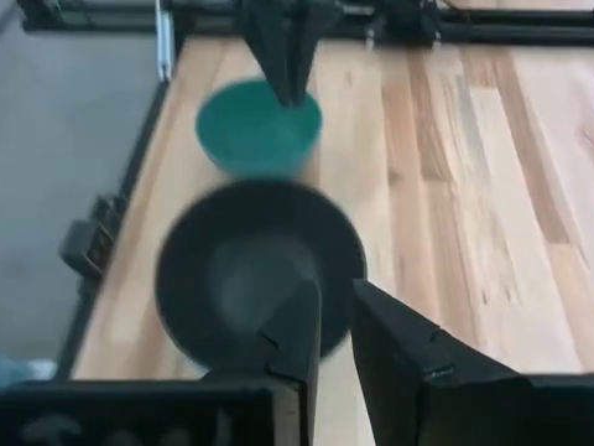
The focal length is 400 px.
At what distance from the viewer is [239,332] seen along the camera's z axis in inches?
12.42

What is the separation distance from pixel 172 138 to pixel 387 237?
1.051 ft

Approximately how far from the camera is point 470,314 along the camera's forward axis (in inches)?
16.51

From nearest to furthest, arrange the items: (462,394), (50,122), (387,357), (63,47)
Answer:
(462,394)
(387,357)
(50,122)
(63,47)

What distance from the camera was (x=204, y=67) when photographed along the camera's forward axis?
0.64 metres

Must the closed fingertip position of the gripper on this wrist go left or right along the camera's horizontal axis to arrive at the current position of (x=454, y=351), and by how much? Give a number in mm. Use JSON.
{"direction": "right", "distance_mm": 16}

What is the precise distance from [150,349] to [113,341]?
4.1cm

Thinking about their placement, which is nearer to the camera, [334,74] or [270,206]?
[270,206]

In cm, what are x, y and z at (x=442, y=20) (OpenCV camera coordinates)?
(24.4, -33.9, 67.2)

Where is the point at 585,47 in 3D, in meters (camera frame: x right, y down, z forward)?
(0.473, -0.287, 0.656)

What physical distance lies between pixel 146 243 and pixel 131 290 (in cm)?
5.9

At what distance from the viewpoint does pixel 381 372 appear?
0.08m

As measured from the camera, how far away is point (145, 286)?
43.7 centimetres

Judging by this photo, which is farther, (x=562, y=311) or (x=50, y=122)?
(x=50, y=122)

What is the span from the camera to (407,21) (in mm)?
649

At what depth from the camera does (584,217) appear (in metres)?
0.48

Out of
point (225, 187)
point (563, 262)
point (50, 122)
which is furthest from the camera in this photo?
point (50, 122)

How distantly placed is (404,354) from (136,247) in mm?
446

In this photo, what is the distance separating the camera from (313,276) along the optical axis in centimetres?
32.8

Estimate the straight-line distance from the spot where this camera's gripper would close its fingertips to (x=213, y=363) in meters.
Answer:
0.18

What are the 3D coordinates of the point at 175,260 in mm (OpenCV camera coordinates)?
(-90, 28, 296)

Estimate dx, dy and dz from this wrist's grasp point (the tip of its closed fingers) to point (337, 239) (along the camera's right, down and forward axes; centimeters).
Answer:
(2.1, -0.6, 20.2)

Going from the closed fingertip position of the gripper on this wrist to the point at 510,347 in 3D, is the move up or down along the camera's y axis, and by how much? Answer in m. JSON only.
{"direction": "down", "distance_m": 0.106}

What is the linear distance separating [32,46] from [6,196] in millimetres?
995

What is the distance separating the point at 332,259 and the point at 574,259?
317 mm

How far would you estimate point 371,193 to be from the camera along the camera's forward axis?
1.649 ft

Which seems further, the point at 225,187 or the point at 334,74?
the point at 334,74
